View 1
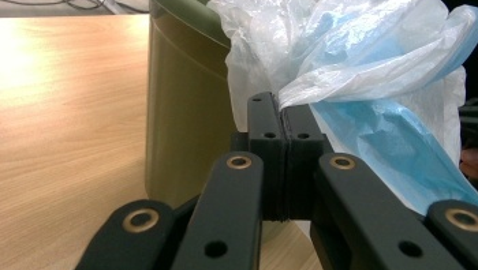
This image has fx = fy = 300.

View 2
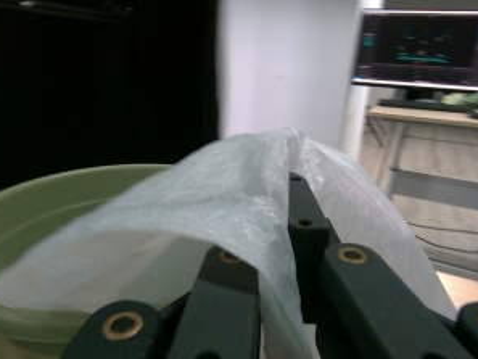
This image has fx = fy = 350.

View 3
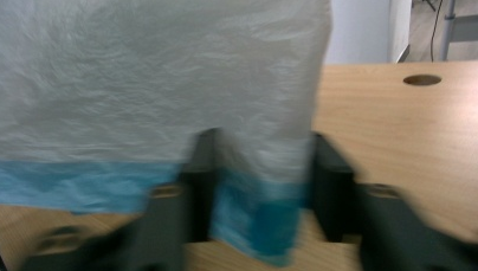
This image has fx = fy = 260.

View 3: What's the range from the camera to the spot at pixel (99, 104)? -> Roughly 13.8 cm
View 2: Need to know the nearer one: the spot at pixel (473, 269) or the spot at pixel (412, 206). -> The spot at pixel (473, 269)
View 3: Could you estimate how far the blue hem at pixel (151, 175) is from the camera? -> Roughly 12.0 cm
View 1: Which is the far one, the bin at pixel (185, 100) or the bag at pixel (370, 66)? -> The bin
